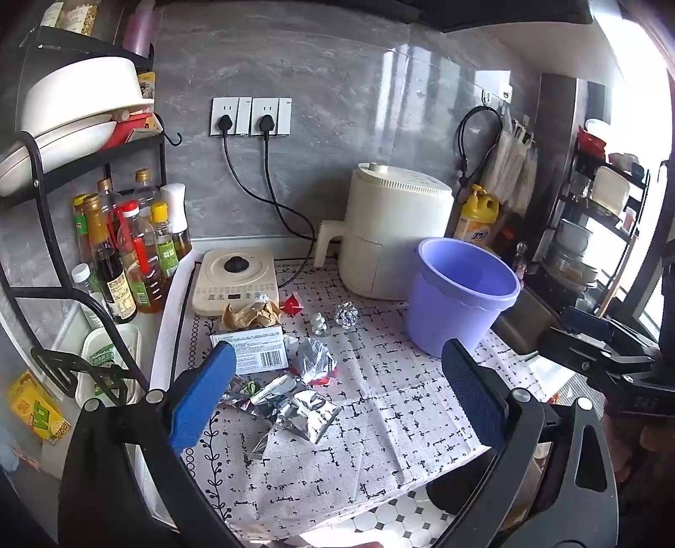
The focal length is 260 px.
1. Suppose the silver foil wrapper seen at (345, 316) stays put and the cream induction cooker seen at (233, 276) gets nudged away from it. Seen from the camera, does the cream induction cooker seen at (233, 276) slide right or left?
Left.
2. If this image were displayed mirrored, would the cream induction cooker seen at (233, 276) show up on the right or left half?
Right.
3. To drop the purple bucket seen at (465, 307) out of the shot soonest, which way should the camera pan, right or left?
Left.
4. After a quarter turn clockwise of the image, which of the silver foil wrapper seen at (345, 316) or the white air fryer seen at (397, 208) lies closer to the right edge?
The white air fryer.
